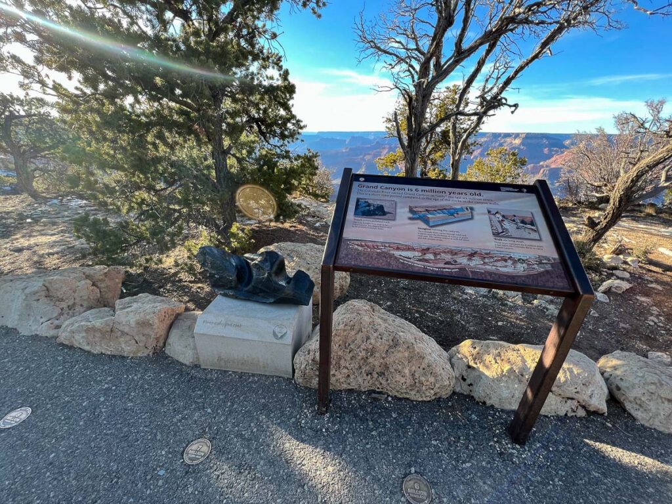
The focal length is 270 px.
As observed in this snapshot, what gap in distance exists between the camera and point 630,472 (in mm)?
2205

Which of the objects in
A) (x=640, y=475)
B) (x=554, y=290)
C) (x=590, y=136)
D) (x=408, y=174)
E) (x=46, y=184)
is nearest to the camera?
(x=554, y=290)

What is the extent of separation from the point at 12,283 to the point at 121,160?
2285mm

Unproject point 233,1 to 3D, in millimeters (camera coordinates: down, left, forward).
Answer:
(-4061, 1655, 4445)

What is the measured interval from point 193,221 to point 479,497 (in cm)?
568

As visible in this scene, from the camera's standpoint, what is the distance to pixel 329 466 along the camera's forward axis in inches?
87.7

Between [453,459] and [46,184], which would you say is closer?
[453,459]

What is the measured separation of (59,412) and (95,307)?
1.77 m

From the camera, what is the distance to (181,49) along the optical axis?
3.81 metres

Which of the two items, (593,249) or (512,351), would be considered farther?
(593,249)

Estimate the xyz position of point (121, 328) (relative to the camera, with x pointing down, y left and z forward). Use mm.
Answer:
(921, 2582, 3303)

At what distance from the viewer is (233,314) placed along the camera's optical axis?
300cm

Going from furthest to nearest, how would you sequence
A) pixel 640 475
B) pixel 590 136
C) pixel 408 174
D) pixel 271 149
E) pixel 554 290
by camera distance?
1. pixel 590 136
2. pixel 408 174
3. pixel 271 149
4. pixel 640 475
5. pixel 554 290

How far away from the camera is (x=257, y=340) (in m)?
2.92

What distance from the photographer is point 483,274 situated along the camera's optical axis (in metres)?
1.77

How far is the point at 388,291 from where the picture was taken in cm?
503

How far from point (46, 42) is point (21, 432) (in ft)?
15.2

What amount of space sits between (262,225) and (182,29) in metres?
5.01

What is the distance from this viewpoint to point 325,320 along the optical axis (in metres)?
2.22

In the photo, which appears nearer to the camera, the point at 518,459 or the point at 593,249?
the point at 518,459

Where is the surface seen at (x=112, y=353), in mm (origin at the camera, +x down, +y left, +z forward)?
(1238, 2728, 3346)

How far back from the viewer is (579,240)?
6602 millimetres

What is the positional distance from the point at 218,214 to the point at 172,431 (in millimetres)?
4351
